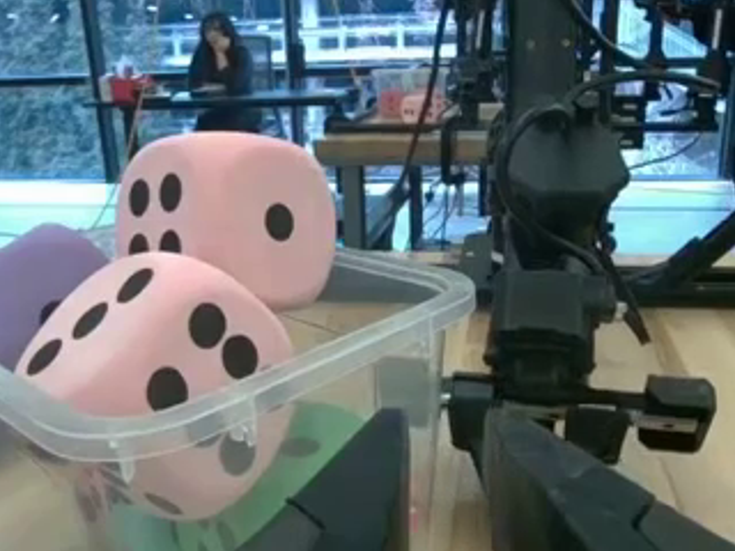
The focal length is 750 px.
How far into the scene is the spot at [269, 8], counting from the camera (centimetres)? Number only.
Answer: 426
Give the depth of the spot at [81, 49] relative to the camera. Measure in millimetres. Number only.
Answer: 4525
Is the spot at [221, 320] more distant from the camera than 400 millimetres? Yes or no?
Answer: no
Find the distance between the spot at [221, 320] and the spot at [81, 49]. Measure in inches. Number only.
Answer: 187
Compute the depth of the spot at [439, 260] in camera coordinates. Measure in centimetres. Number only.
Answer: 85
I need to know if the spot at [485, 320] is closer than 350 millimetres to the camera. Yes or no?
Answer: no
